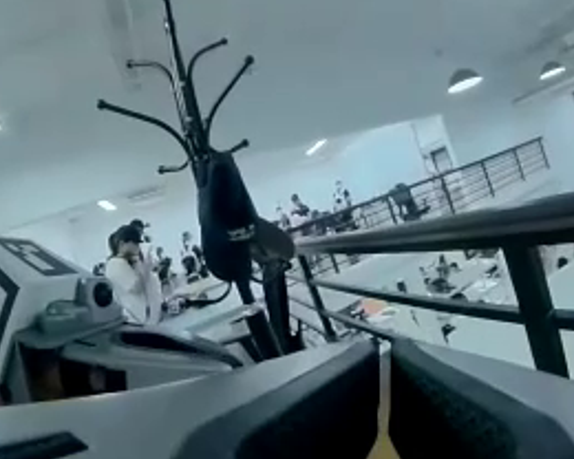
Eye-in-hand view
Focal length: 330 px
Query: Pick the nearer of pixel [336, 7] and pixel [248, 351].
Result: pixel [248, 351]
Query: How far away does pixel [89, 98] sit from the point where this was shot (cm)?
Result: ~392 cm
Query: What's the distance to pixel [263, 129] from the camera position (cm)?
Result: ~433 cm
Query: Depth to pixel [111, 133], please. I need it in cm.
Result: ~411 cm
Query: Depth of pixel [155, 76] from the viewer (cm)?
Result: ~403 cm
Query: From the camera, how far is pixel [89, 111] (cm)?
Result: ~396 cm
